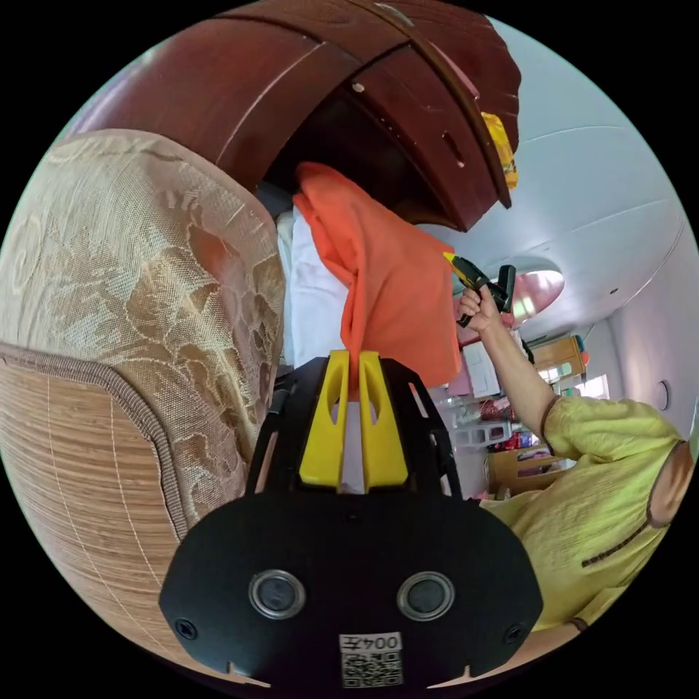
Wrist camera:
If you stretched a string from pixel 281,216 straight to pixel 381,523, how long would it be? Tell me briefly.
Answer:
Straight line: 33.2 cm.
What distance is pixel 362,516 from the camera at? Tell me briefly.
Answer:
It's roughly 4.6 cm from the lens.
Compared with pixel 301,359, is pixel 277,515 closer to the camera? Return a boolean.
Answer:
true
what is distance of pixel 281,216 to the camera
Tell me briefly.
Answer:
24.3 cm, roughly.
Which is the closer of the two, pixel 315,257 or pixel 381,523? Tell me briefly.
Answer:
Pixel 381,523 is nearer the lens.
